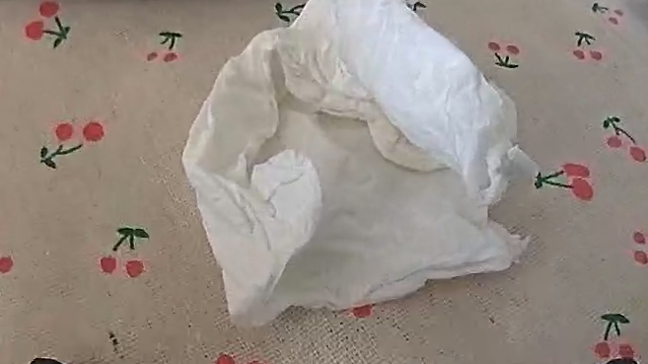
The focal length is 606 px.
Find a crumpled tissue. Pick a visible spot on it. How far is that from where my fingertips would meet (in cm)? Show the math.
Where the fingertips would meet: pixel (338, 347), depth ≈ 13.1 cm
Crumpled tissue: pixel (357, 156), depth ≈ 13.8 cm
Ahead = object depth - fingertip depth = 13.8 - 13.1 = 0.7 cm
Right of the fingertips ≈ 0.4 cm
Down from the fingertips ≈ -4.2 cm
Total distance = sqrt(ahead^2 + right^2 + down^2) = sqrt(0.7^2 + 0.4^2 + (-4.2)^2) = 4.3 cm
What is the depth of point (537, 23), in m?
0.185
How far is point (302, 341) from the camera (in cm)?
11.6
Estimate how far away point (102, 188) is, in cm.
13.2
